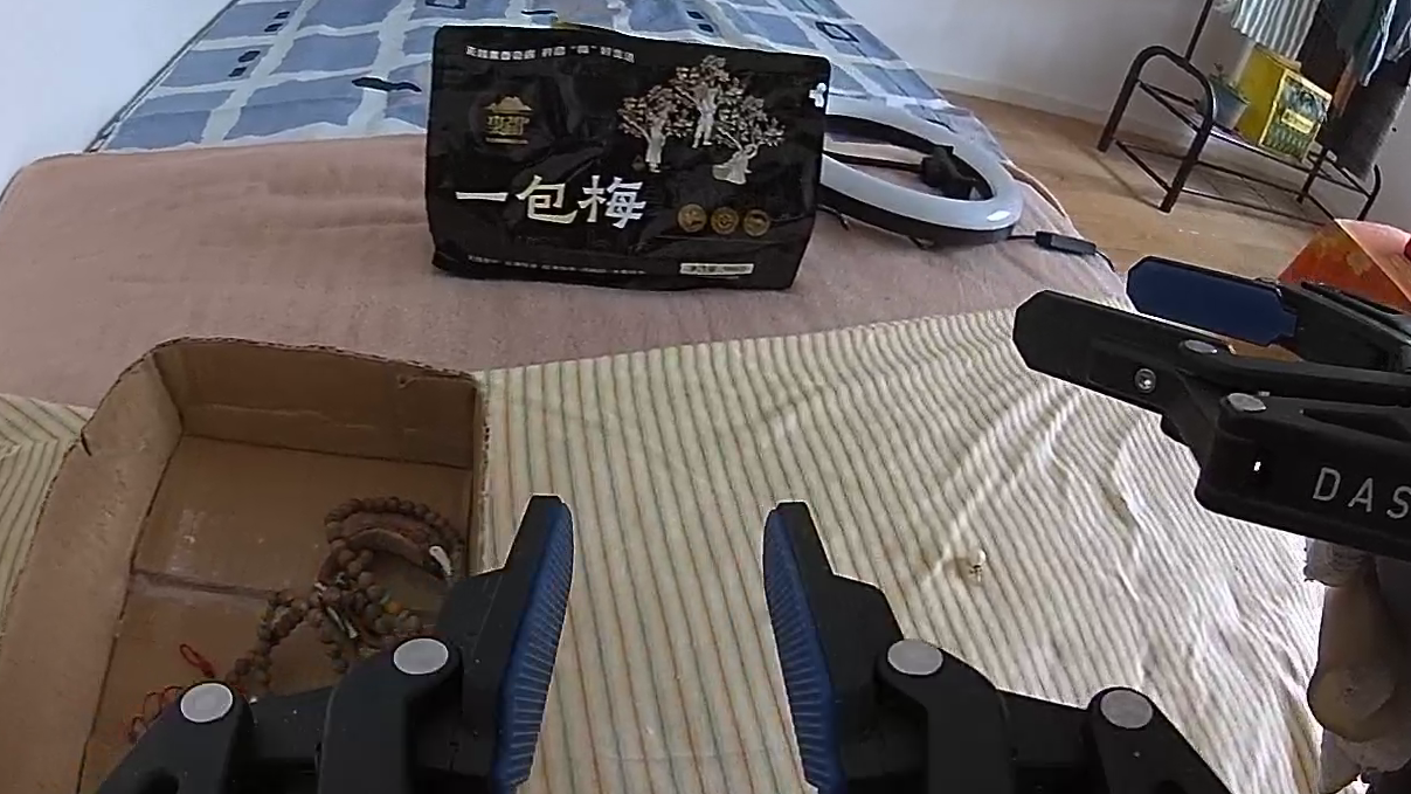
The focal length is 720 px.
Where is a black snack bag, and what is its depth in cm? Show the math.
Location: (627, 160)
Opposite edges: (425, 143), (820, 172)
Span in the image = √((820 − 425)² + (172 − 143)²) = 396 px
True span ≈ 23.5 cm
Distance = focal length × true span / span in the image = 720 × 23.5 / 396 = 42.7 cm
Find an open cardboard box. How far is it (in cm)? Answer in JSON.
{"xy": [288, 406], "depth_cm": 29.4}
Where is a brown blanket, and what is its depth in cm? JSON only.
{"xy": [194, 254], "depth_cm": 40.8}
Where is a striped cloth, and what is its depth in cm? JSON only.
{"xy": [779, 441], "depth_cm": 36.7}
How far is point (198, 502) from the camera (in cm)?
27.1
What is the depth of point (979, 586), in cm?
31.5
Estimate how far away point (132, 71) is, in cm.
61.0
